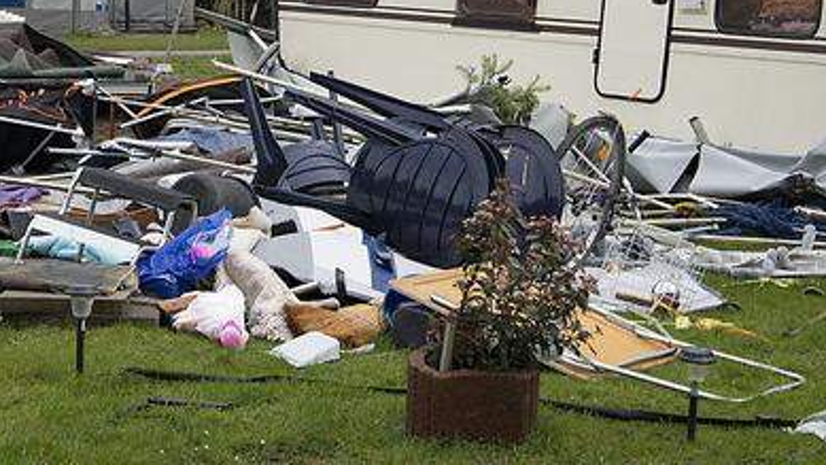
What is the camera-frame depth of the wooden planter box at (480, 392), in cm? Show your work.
Edges: (406, 394), (539, 402)
Real span across the view ≈ 39.0 cm
Apparent span = √((539 - 406)² + (402 - 394)²) = 133 px
Focal length ≈ 1670 px
Distance from the camera = focal length · real span / apparent span = 1670 · 39.0 / 133 = 489.7 cm
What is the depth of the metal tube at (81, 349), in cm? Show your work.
Edges: (81, 319), (80, 374)
Real span across the view ≈ 18.3 cm
Apparent span = √((81 - 80)² + (374 - 319)²) = 55 px
Distance from the camera = focal length · real span / apparent span = 1670 · 18.3 / 55 = 555.7 cm
